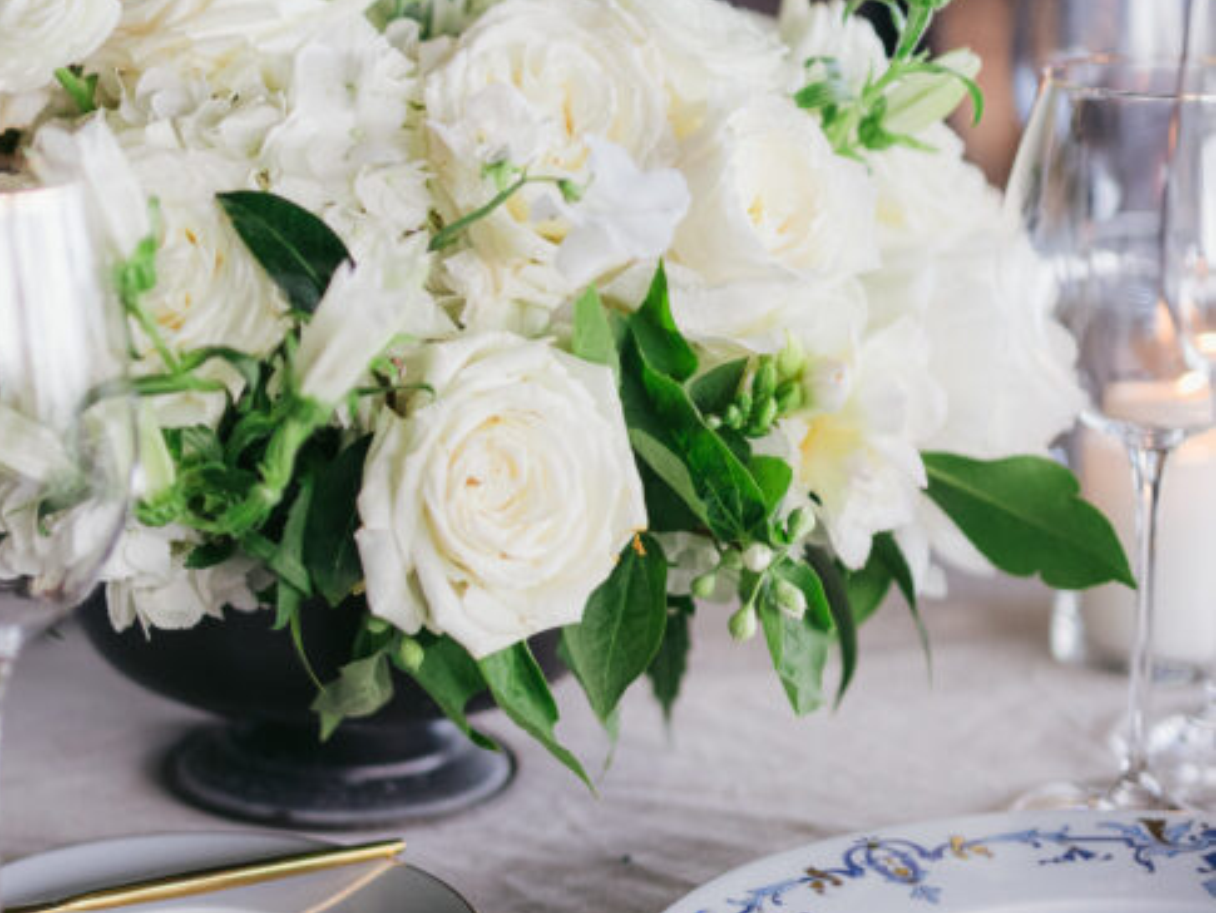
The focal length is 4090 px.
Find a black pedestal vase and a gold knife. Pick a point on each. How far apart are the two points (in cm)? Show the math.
Black pedestal vase: at (287, 736), depth ≈ 119.0 cm
Gold knife: at (184, 881), depth ≈ 110.3 cm
Difference across the image ≈ 3.9 cm
Depth difference = 119.0 - 110.3 = 8.7 cm
Straight-line distance = sqrt(difference across the image^2 + depth difference^2) = sqrt(3.9^2 + 8.7^2) = 9.5 cm
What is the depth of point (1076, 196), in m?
1.17
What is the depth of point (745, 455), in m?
1.11
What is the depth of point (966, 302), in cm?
116.1
